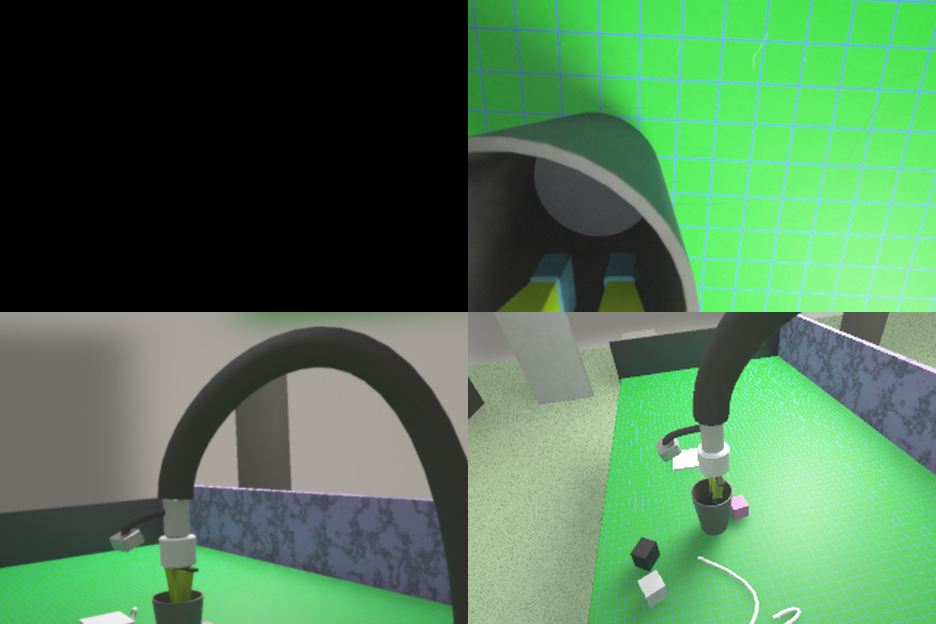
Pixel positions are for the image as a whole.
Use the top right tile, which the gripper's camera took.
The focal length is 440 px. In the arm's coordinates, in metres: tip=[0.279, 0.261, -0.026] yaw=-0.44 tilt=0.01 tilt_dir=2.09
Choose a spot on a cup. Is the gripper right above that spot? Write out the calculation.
Cup: pixel (500, 234)
Where the gripper would land: (619, 204)
Gap right in the image ≈ -0.042 m
Gap up in the image ≈ 0.003 m
Image right, in the arm's axes = (cos(yaw), sin(yaw)) = (cos(-0.44), sin(-0.44)) = (0.905, -0.426)
Image up, in the arm's axes = (-sin(yaw), cos(yaw)) = (0.426, 0.905)
Move = gap right × image right + gap up × image up = -0.042 × (0.905, -0.426) + 0.003 × (0.426, 0.905) = (-0.037, 0.021) m
Target = tip + move = (0.279, 0.261) + (-0.037, 0.021) = (0.242, 0.282) m
Length of the move = √((-0.037)² + 0.021²) = 0.043 m
Lined up (within 0.02 m)? 0.043 ≥ 0.02, so no
